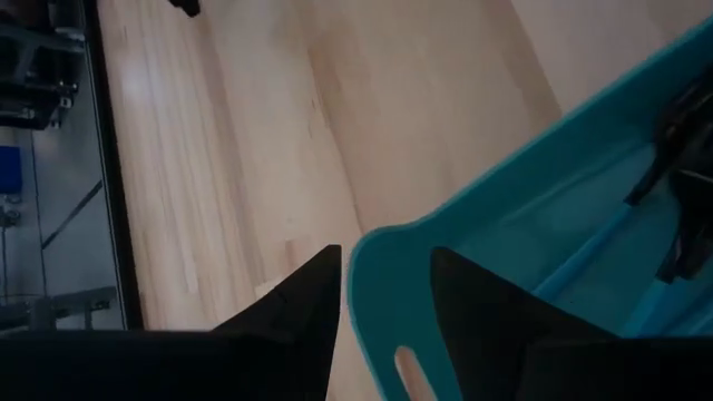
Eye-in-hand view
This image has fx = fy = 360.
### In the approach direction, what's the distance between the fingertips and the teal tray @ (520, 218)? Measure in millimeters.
Estimated 75 mm.

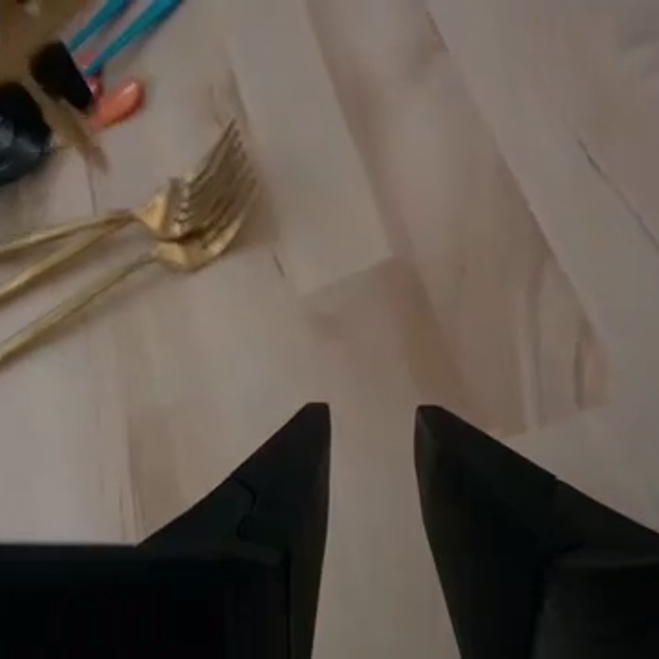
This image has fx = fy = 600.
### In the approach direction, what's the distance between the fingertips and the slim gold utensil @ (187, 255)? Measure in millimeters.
Estimated 166 mm.

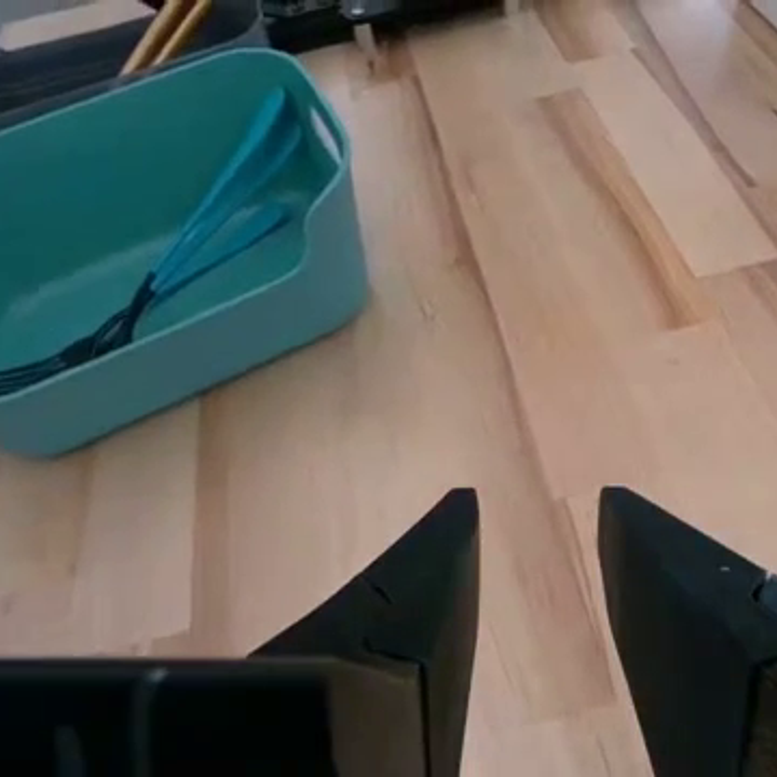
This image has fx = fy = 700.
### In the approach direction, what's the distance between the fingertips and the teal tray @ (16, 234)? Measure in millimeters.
Estimated 254 mm.

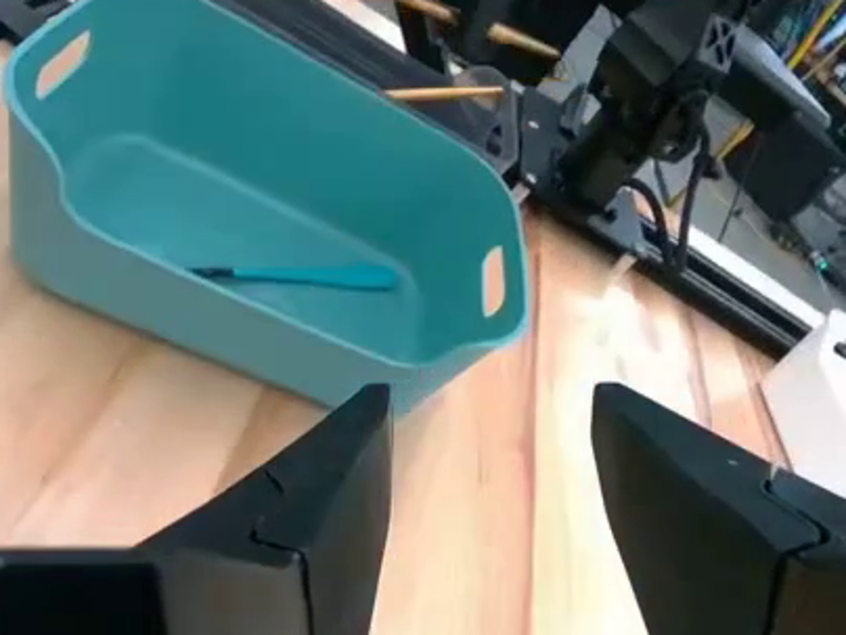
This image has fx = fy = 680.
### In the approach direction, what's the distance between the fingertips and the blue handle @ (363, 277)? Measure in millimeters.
Estimated 246 mm.

